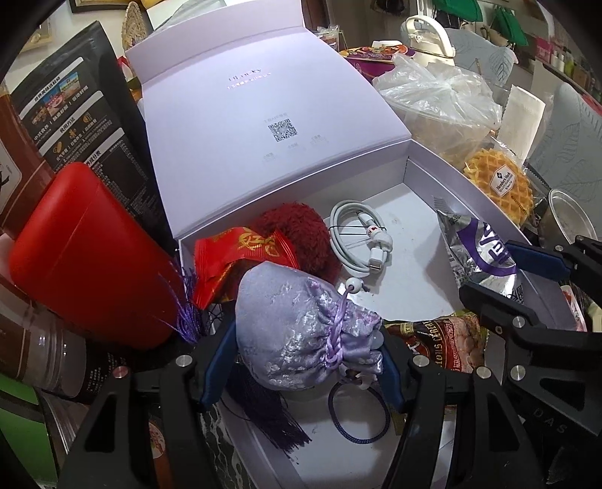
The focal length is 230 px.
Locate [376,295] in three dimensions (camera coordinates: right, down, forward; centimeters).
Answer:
(5.7, 3.0, 16.4)

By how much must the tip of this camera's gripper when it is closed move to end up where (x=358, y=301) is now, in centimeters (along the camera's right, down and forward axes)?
(4.4, -0.1, 3.4)

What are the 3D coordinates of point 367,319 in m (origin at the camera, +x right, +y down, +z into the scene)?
(0.027, 0.026, 0.087)

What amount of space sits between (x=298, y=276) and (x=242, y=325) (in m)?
0.032

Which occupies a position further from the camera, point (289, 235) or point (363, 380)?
point (289, 235)

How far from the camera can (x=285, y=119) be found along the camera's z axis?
0.168 m

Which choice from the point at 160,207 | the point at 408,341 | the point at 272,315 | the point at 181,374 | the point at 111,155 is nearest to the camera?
the point at 181,374

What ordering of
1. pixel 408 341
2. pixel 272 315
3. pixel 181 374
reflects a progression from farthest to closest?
pixel 408 341
pixel 272 315
pixel 181 374

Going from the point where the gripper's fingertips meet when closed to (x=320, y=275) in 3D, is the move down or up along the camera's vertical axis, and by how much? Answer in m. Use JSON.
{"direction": "up", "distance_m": 0.021}

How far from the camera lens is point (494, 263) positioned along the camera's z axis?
113 millimetres

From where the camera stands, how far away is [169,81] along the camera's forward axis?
0.171 metres

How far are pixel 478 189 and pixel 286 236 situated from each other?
0.152 metres

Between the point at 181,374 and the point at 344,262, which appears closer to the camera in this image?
the point at 181,374

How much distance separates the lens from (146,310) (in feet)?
0.466

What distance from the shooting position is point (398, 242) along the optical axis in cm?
18.4

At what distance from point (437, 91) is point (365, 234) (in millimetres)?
171

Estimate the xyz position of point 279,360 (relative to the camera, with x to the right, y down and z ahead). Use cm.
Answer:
(-0.8, 4.1, 8.2)

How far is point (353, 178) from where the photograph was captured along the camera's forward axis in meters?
0.186

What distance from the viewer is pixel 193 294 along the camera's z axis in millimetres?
109

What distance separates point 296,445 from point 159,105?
0.314 meters

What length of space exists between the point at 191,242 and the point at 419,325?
0.529ft

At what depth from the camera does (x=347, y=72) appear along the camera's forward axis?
17.9 cm

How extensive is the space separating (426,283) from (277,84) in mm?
218

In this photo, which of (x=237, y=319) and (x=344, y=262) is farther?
(x=344, y=262)

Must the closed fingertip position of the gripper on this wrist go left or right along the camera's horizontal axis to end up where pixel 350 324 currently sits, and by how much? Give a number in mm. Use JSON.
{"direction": "right", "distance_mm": 20}

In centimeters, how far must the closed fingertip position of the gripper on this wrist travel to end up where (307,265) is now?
3.0

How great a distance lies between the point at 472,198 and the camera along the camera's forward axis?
0.473 ft
